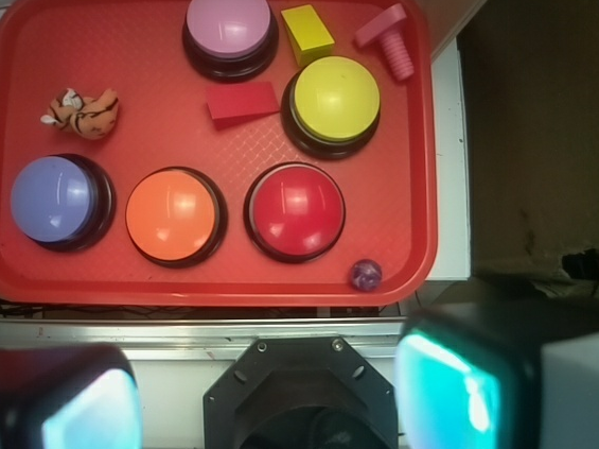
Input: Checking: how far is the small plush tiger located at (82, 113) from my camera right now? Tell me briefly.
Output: Approximately 267 mm.
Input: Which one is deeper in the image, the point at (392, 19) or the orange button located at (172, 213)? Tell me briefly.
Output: The point at (392, 19) is deeper.
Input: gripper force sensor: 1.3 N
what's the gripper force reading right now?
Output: 1.3 N
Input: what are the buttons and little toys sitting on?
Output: a red plastic tray
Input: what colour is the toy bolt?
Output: the toy bolt is pink.
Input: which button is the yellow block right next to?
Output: the yellow button
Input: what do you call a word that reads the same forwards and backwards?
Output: a palindrome
